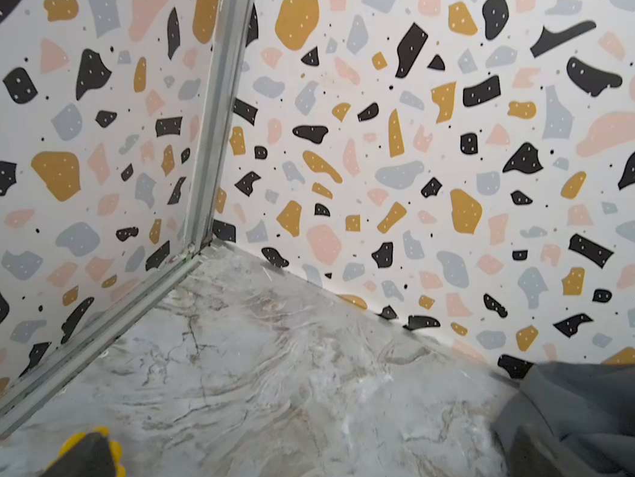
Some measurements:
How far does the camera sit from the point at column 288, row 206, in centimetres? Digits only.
62.1
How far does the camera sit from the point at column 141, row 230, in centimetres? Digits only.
53.5
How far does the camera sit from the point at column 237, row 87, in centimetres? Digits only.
56.9
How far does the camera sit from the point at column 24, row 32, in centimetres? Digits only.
29.7
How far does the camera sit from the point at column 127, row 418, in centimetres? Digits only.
37.4
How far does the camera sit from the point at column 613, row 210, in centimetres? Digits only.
50.2
